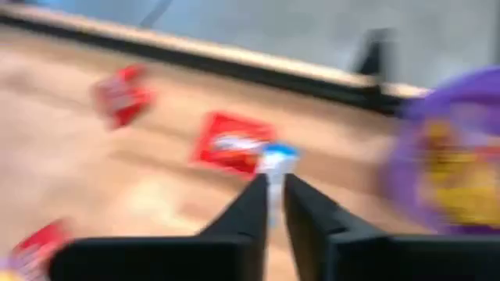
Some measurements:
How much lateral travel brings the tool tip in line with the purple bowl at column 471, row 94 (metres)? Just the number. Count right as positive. 0.171
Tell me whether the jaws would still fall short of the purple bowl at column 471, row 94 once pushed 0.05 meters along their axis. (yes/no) Yes
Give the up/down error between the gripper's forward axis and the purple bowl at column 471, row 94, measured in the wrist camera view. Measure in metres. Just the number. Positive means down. -0.018
